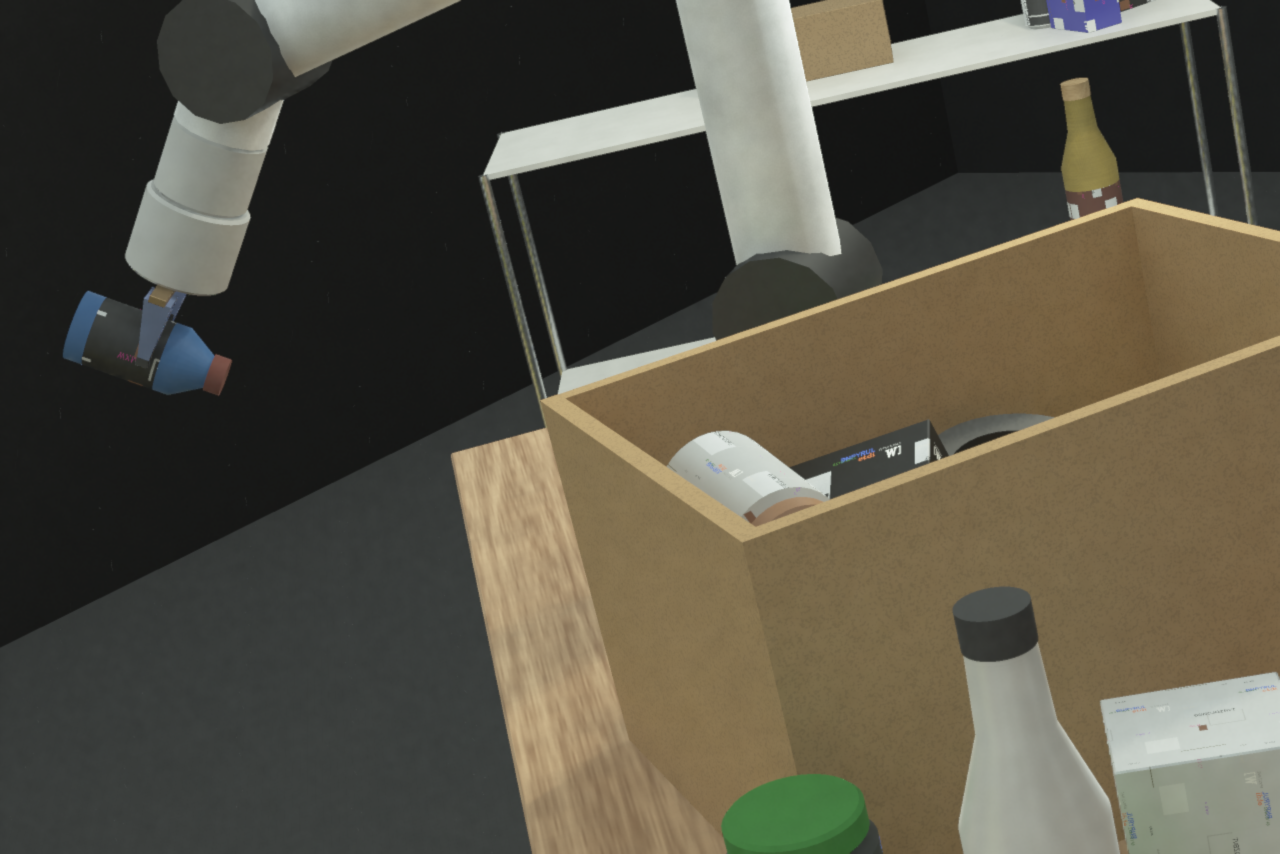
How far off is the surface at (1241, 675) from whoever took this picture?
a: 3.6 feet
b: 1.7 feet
a
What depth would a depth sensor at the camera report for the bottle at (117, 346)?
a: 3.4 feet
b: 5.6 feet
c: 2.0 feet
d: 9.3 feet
b
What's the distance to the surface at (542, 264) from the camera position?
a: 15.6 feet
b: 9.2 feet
a
